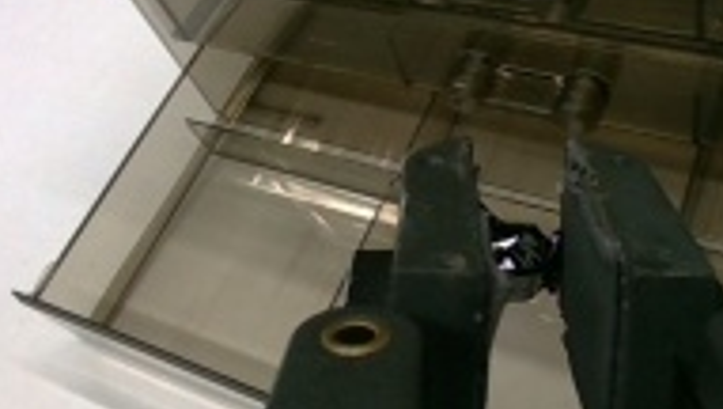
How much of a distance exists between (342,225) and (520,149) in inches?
2.14

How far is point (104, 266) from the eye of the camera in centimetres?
24.3

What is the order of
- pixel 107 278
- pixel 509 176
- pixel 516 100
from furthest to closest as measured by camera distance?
pixel 107 278 → pixel 509 176 → pixel 516 100

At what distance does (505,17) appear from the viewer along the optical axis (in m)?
0.16

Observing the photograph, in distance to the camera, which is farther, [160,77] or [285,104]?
[160,77]

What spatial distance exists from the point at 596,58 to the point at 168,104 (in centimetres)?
12.8

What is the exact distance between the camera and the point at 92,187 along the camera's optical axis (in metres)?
0.27

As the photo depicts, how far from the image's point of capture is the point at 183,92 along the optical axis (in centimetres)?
24.7

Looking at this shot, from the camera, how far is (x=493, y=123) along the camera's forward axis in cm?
23.5

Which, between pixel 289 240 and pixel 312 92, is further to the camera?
pixel 312 92

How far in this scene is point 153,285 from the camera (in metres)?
0.24

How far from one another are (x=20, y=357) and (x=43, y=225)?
45mm

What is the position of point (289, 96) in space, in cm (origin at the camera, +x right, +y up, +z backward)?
(-2.2, 3.5, -26.6)

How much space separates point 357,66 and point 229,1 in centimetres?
3.6

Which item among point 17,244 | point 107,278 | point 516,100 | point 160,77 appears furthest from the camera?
point 160,77

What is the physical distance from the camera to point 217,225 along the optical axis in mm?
249

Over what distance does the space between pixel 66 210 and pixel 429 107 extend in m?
0.12

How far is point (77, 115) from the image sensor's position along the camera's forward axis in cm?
29.5

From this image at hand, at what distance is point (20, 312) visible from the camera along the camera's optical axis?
255 millimetres

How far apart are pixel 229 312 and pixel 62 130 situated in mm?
105

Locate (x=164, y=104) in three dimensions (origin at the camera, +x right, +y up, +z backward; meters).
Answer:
(-0.055, 0.029, -0.238)

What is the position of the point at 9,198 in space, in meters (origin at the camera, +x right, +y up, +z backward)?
(-0.114, 0.002, -0.282)
